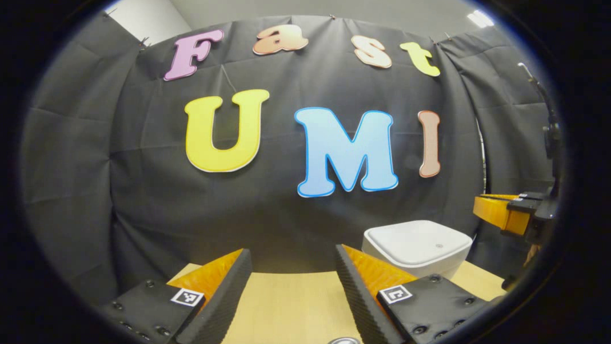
Distance of the spot at (163, 163) from the lens? No need to be exact. Use a full sentence. The camera depth at the spot at (163, 163) is 535 mm.
Looking at this photo, what's the depth of the spot at (146, 135)? No need to be exact. Use a full sentence. The distance from the camera to the spot at (146, 135) is 525 mm.
How far off is the spot at (218, 159) from whoever took this picture? No need to be exact. Use a full sentence. The spot at (218, 159) is at a depth of 558 mm.
